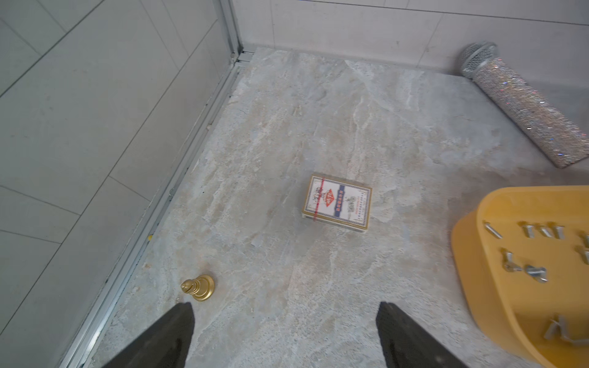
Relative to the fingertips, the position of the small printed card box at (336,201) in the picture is higher.
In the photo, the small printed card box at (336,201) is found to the right of the gripper.
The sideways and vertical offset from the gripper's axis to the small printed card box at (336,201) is 67 millimetres right and 47 millimetres down.
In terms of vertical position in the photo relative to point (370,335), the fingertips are further up.
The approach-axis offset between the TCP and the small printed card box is 178 millimetres.
